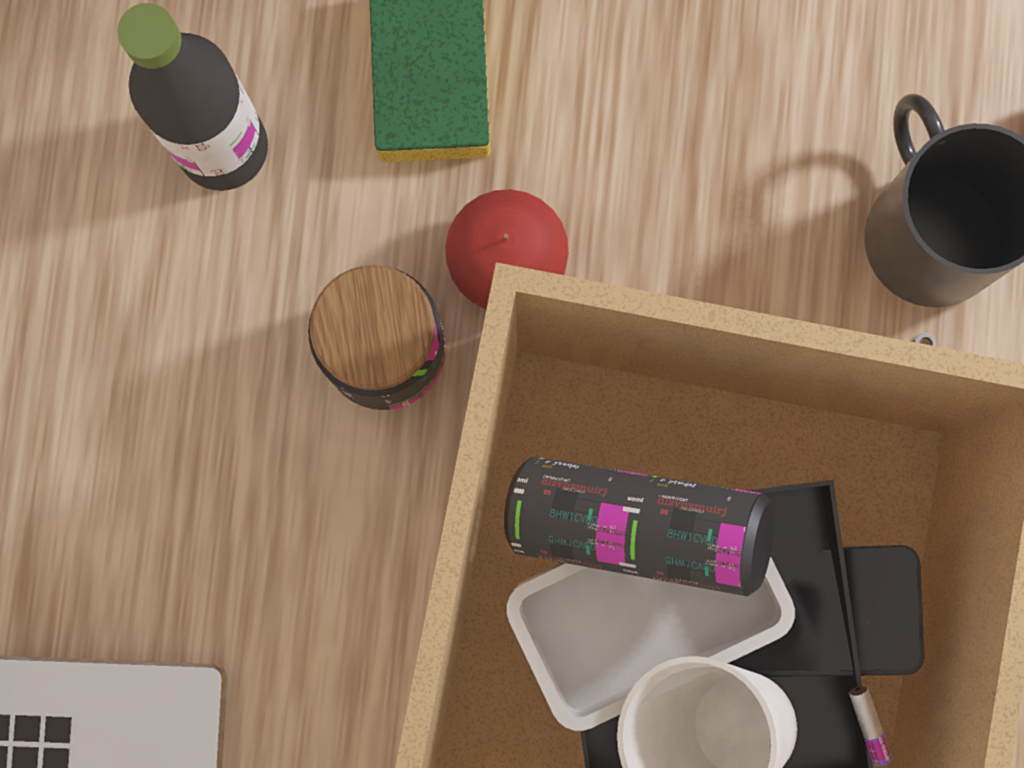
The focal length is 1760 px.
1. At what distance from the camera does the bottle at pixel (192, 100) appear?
approximately 97.6 centimetres
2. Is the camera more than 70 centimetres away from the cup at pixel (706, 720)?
yes
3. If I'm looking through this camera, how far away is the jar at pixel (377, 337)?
approximately 102.3 centimetres
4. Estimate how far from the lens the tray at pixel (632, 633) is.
approximately 95.7 centimetres
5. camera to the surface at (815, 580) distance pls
approximately 98.7 centimetres
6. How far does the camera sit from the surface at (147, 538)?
approximately 110.9 centimetres
